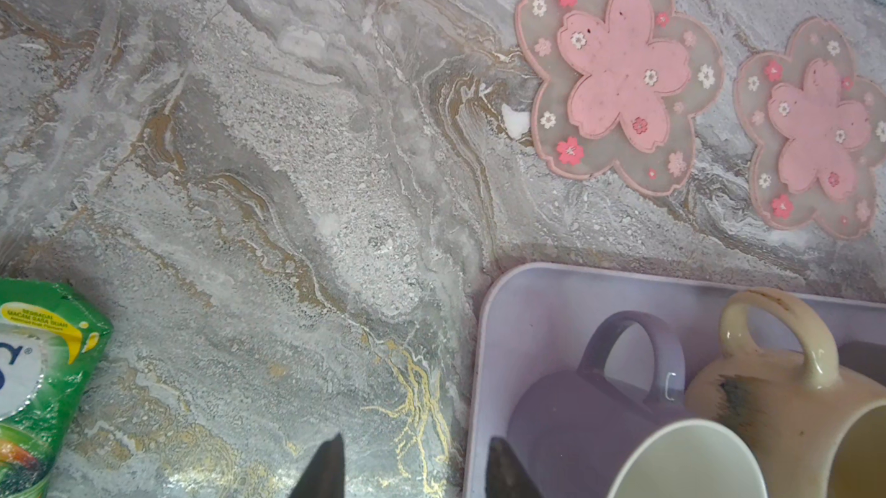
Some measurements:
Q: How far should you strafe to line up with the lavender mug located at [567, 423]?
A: right 7.5 cm
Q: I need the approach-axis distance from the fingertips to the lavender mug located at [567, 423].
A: 7.8 cm
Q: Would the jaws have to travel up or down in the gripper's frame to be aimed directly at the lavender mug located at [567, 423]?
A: down
